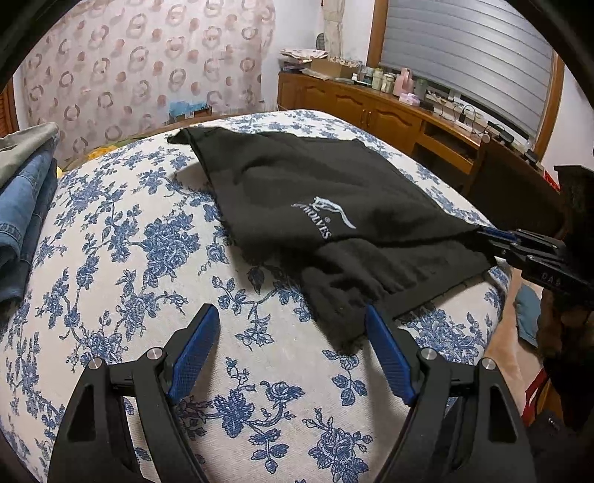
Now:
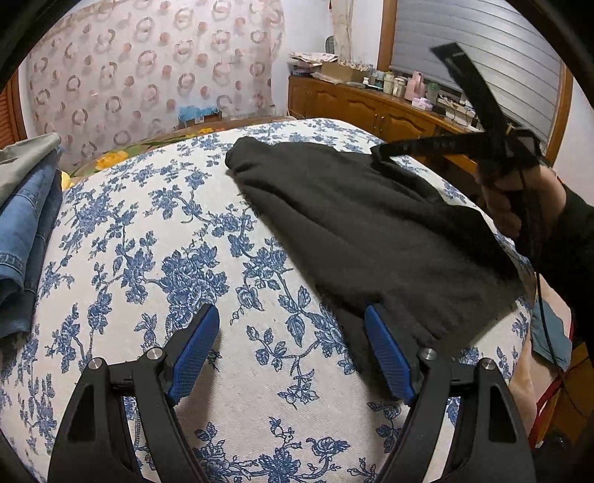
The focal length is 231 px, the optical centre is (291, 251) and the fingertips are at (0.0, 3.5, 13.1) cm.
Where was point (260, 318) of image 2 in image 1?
[224, 269]
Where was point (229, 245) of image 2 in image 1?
[203, 212]
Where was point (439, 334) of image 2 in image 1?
[393, 288]
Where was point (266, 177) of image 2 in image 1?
[245, 160]
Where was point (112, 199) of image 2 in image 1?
[104, 181]
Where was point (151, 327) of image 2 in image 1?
[130, 280]
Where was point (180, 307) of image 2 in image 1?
[157, 262]
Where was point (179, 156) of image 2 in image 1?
[166, 144]
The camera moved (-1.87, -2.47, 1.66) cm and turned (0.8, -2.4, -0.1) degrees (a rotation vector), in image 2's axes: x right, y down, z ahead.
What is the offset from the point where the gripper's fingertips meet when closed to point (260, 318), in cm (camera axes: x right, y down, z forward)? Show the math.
In image 1: (224, 269)
Lens distortion: small
With the camera's turn undone = (224, 269) rotated by (-0.8, 2.4, 0.1) degrees = (234, 272)
Parallax in y = 272 - 318 = -46 px
Pixels from centre = 272 - 251 = 21 px
Depth = (focal length * move down - pixels from centre * move ahead) / parallax = (231 * (-2.47) - 21 * 1.66) / (-46) = (-570.57 - 34.86) / (-46) = -605.43 / (-46) = 13.2 cm
Right of the camera = (x - centre x) * depth / focal length = (260 - 291) * 13.2 / 231 = -1.8 cm
Down from the camera = (y - centre y) * depth / focal length = (318 - 251) * 13.2 / 231 = 3.8 cm
From the fingertips = (right, down, depth) - fingertips = (-1.8, 3.8, 13.2) - (0.0, 3.5, 13.1) = (-1.8, 0.3, 0.1) cm
Between the fingers? yes
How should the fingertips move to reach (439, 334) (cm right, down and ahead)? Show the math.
In image 1: (393, 288)
Lens distortion: too large to triangulate
Depth by eye: about 11.1 cm
Right of the camera: about 8.8 cm
Down from the camera: about 4.9 cm
From the fingertips = (right, down, depth) - fingertips = (8.8, 4.9, 11.1) - (0.0, 3.5, 13.1) = (8.8, 1.4, -2.0) cm
Between the fingers? no
